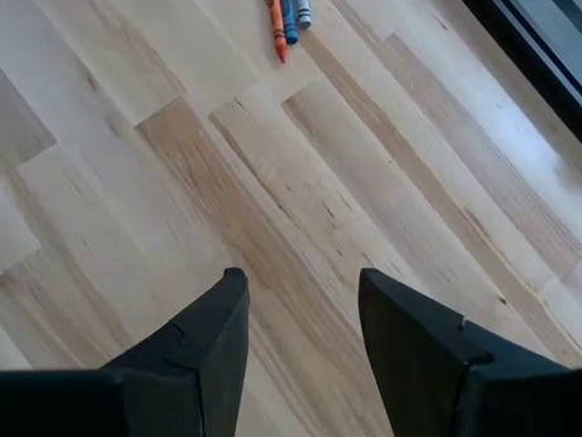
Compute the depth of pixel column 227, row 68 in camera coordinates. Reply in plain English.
Looks like 28.3 cm.
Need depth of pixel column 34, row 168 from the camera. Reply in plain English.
Pixel column 34, row 168 sits about 24.4 cm away.
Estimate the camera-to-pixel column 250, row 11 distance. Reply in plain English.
Its depth is about 29.4 cm.
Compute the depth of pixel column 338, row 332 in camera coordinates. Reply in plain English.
Close to 26.9 cm.
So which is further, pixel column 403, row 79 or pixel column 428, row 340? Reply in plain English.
pixel column 403, row 79
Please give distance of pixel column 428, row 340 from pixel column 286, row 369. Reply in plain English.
Approximately 20.3 cm.
